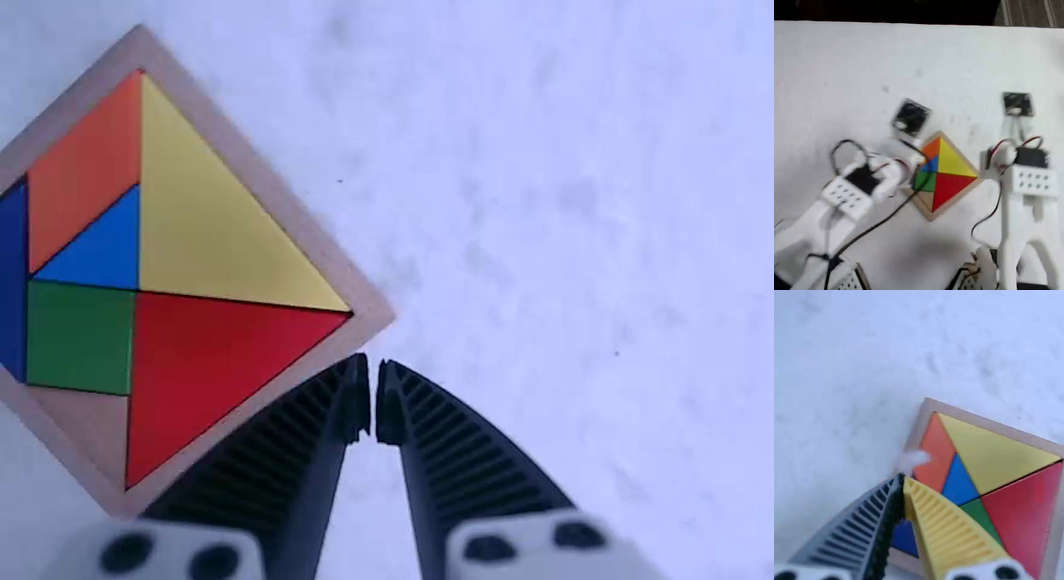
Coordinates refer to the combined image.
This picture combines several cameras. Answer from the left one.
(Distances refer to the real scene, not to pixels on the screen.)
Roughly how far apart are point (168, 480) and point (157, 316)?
0.186 feet

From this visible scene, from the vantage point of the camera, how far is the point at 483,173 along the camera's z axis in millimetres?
175

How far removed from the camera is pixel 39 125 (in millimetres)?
165

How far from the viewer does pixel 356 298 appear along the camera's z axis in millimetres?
173

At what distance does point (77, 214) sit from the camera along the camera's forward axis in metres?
0.168

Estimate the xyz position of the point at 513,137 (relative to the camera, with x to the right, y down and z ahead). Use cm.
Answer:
(3.5, -4.8, 17.2)

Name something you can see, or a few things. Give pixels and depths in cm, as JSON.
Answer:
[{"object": "red triangle", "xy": [199, 361], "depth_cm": 17.7}, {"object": "green square", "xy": [78, 337], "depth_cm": 17.5}, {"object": "bare wooden triangle", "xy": [74, 425], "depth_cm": 18.0}]

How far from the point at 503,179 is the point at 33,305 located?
155 millimetres

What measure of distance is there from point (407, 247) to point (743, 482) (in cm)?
14.4

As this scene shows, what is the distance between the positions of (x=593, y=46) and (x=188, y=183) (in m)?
0.130

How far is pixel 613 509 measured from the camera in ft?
0.635

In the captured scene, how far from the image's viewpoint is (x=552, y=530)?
78 mm

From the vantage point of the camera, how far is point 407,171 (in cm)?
17.5

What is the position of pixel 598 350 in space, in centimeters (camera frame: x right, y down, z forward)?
(6.6, 2.0, 18.4)

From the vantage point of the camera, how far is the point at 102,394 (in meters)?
0.179
